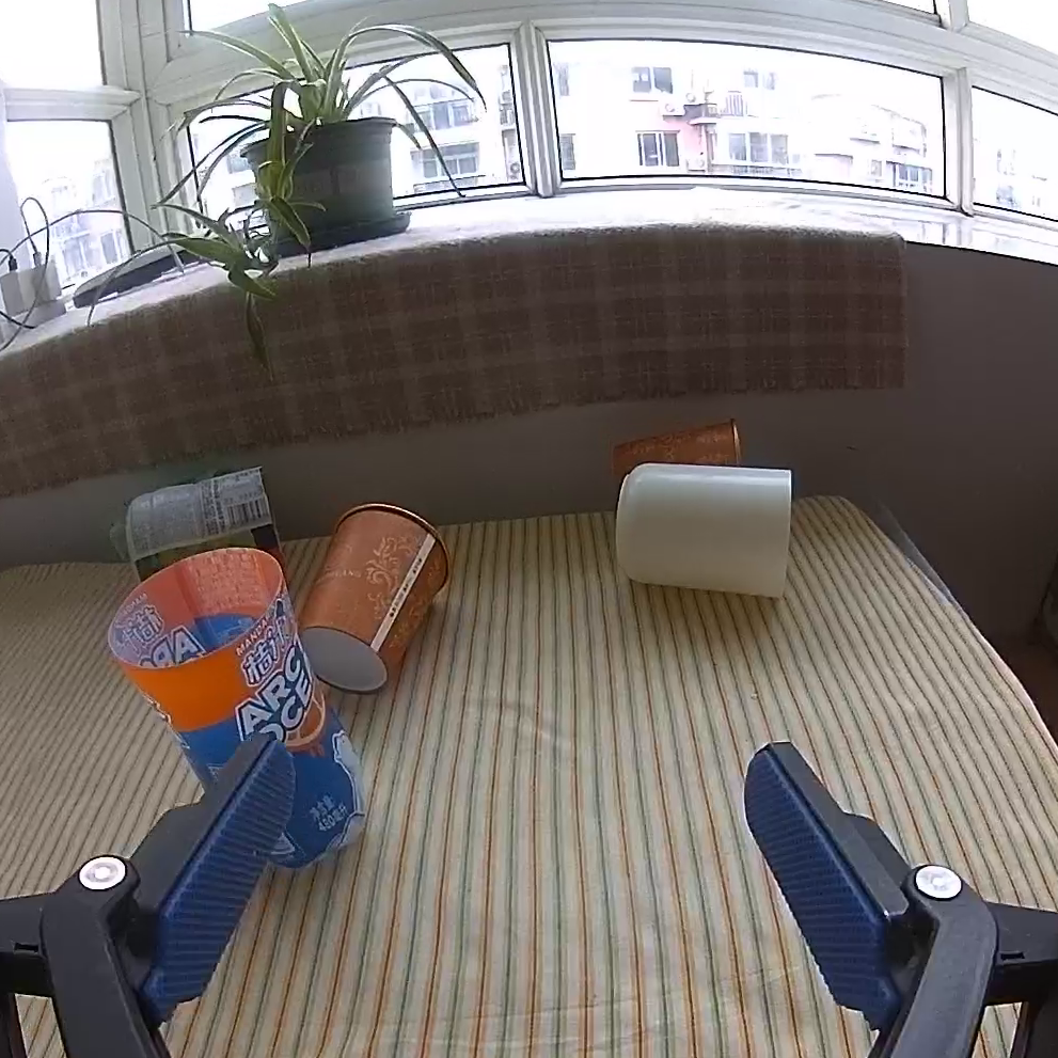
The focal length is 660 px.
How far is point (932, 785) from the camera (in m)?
0.242
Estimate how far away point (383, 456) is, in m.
0.498
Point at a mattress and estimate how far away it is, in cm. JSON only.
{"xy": [552, 977], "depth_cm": 20.3}
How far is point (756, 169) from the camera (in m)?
1.046
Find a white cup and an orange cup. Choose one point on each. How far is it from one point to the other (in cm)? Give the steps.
White cup: at (689, 524), depth ≈ 34.9 cm
Orange cup: at (387, 563), depth ≈ 34.0 cm
Difference in the image plane ≈ 16.3 cm
Depth difference = 34.9 − 34.0 = 0.9 cm
Total distance = √(difference in the image plane² + depth difference²) = √(16.3² + 0.9²) = 16.3 cm
